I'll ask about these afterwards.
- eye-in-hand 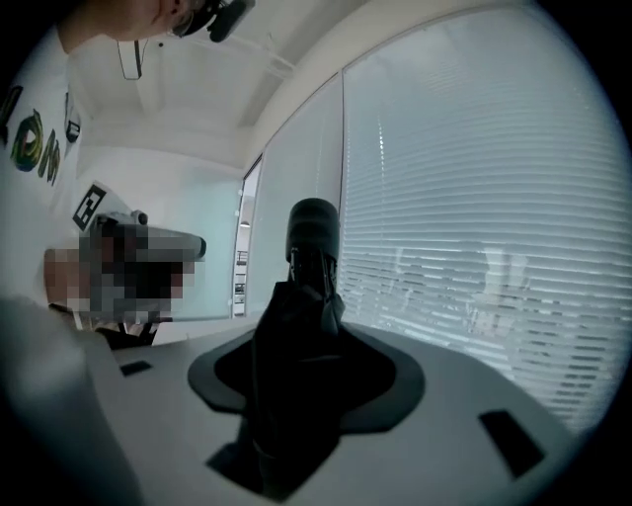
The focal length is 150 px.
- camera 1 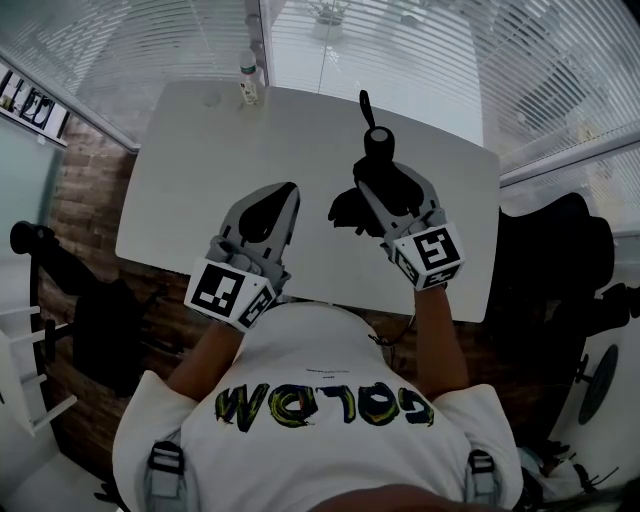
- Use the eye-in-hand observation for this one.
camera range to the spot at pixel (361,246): 0.532 meters
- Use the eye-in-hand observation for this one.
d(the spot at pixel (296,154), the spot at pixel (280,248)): 0.678 meters
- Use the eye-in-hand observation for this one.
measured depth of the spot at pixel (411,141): 0.387 meters
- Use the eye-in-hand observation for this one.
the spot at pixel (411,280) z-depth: 0.391 meters
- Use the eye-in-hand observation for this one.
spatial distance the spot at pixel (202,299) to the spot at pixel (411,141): 2.905 meters
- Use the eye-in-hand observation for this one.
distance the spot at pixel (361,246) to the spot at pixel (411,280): 0.207 meters
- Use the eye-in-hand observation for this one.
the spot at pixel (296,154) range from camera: 0.950 meters
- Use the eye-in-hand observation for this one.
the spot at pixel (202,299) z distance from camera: 1.992 meters
